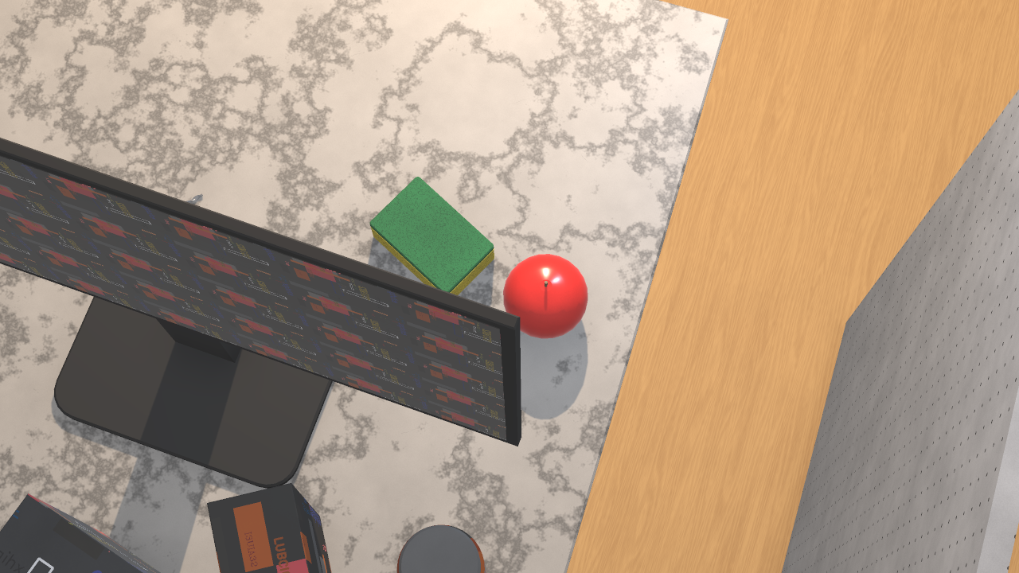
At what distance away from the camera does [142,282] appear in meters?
1.148

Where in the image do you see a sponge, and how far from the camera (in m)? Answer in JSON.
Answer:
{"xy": [432, 239], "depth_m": 1.397}

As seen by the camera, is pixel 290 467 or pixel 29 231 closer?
pixel 29 231

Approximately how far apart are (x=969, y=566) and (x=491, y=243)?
481mm

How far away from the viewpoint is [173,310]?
3.960ft

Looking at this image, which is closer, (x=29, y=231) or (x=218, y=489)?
(x=29, y=231)

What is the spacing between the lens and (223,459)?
4.505 feet

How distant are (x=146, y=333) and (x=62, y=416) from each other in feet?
0.325

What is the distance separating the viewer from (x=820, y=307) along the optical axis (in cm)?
227.3

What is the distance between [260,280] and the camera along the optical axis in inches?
39.59

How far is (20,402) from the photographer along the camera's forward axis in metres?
1.398

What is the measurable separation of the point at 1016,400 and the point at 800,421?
109.5 centimetres

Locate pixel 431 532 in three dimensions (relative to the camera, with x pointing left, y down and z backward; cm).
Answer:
(5.9, 18.6, -124.2)

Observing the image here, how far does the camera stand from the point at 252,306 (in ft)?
3.578

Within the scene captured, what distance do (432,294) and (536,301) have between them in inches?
17.82

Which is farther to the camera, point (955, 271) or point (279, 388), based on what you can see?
point (955, 271)

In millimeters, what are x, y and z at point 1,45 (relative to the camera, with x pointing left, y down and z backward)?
(459, -218, -1489)

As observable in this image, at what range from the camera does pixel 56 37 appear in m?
1.491
